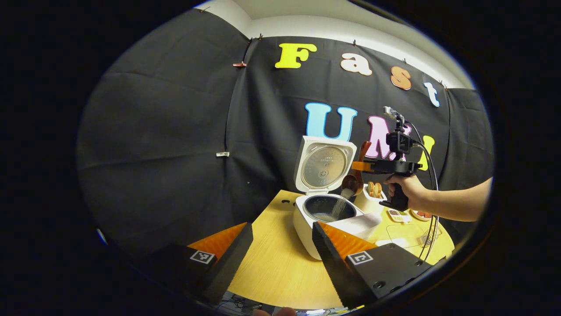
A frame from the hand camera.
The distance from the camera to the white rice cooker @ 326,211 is 0.57 meters.
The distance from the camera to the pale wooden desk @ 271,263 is 0.32 meters.
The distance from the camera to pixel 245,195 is 1.01 meters.
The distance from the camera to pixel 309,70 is 0.75 meters.
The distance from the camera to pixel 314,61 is 0.72 meters.
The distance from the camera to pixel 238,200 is 1.01 meters.
